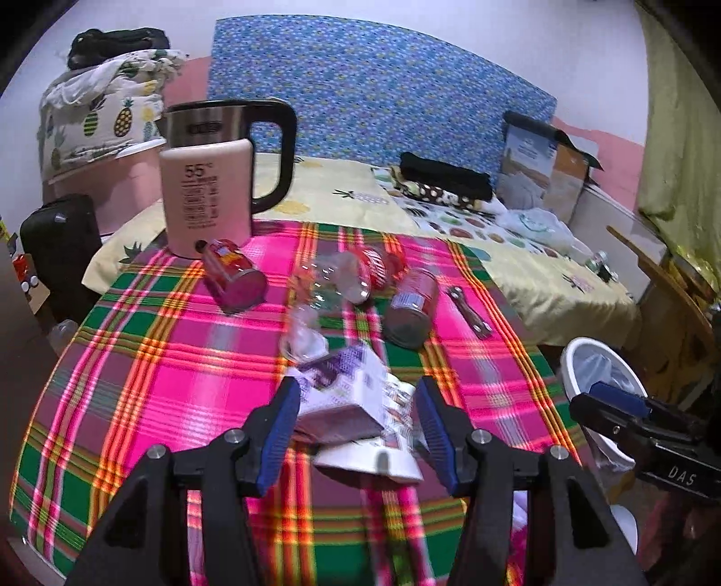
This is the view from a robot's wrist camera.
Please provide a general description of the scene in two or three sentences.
A table covered with a plaid cloth holds a large handled mug, several cans, a clear plastic bottle and a box, with the dark jaws of a gripper reaching in from the near side. Behind the table is a bed with a light yellow patterned cover and a blue patterned panel at its head. Assorted household items, including bags and boxes, are placed around the room.

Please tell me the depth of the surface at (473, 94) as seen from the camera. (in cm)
Roughly 103 centimetres from the viewpoint.

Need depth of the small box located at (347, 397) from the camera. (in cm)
I'd say 15 centimetres.

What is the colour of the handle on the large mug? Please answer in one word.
Black

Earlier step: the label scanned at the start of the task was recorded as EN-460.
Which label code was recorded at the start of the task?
EN-460

